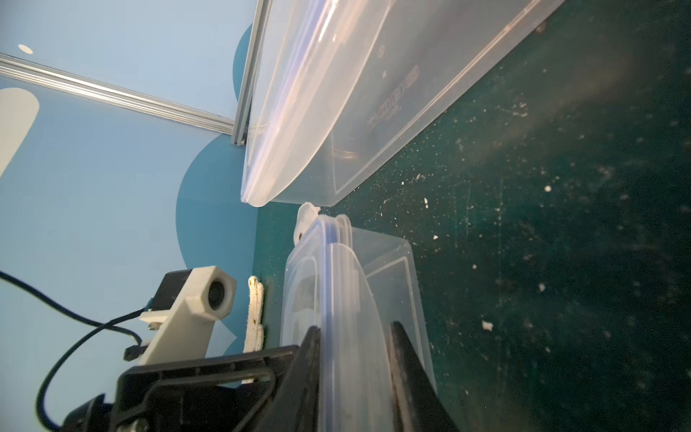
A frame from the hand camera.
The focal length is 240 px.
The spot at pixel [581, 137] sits 8.3 cm from the camera.
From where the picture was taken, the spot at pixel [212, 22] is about 54.2 cm away.
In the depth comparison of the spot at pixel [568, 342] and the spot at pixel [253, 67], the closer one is the spot at pixel [568, 342].
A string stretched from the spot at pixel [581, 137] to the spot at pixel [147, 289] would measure 73.3 cm.
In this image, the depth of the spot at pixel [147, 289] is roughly 54.6 cm.
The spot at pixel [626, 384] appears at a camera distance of 6.7 cm.
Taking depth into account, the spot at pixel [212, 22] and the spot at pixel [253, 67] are 11.6 cm apart.
